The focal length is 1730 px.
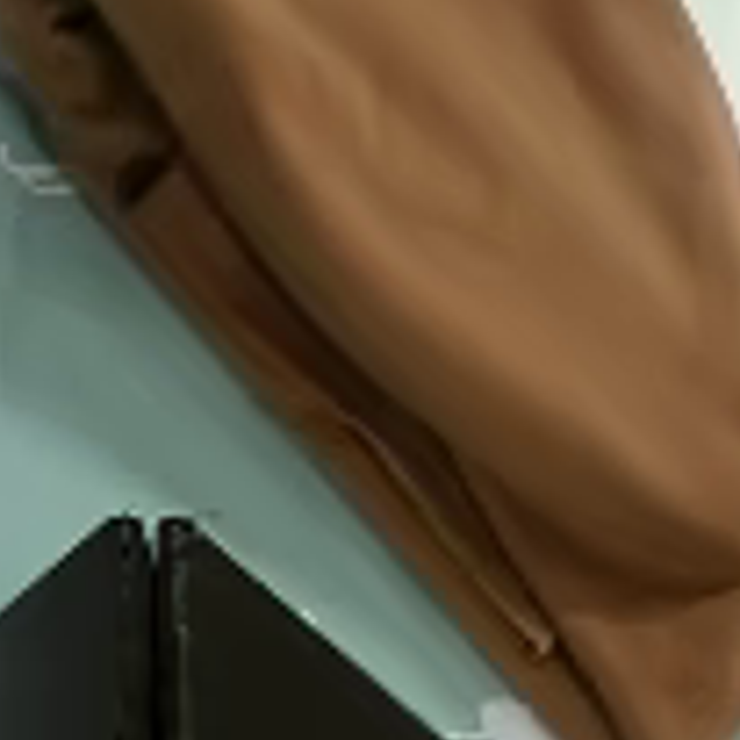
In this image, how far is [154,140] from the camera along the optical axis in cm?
38.2

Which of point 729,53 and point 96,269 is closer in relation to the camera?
point 96,269

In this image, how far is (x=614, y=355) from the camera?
0.454 m

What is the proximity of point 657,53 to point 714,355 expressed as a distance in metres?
0.083

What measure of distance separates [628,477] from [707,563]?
48 millimetres

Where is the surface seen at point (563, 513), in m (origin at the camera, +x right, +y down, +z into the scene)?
(0.049, 0.037, 0.454)

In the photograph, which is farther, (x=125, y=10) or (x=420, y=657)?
(x=420, y=657)

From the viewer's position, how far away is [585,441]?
0.443 meters

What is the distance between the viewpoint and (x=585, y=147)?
1.498ft

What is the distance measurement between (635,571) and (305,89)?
0.177m

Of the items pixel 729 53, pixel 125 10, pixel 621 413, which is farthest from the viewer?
pixel 729 53

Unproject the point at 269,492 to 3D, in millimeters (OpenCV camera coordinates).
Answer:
(-24, 30, 421)

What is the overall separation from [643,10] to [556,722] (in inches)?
7.77

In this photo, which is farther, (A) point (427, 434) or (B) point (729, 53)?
(B) point (729, 53)

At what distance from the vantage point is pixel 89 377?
38.3 centimetres

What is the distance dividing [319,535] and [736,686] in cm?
14.5

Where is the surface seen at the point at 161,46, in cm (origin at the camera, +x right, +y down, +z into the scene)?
(-4.3, -6.7, 35.1)

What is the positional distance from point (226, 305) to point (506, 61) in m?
0.098

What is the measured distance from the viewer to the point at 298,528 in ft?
1.405

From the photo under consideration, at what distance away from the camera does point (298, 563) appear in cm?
42.8

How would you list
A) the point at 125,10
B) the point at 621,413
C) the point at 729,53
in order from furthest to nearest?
the point at 729,53 > the point at 621,413 > the point at 125,10

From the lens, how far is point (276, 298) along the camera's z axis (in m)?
0.412

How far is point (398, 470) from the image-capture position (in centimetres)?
43.7
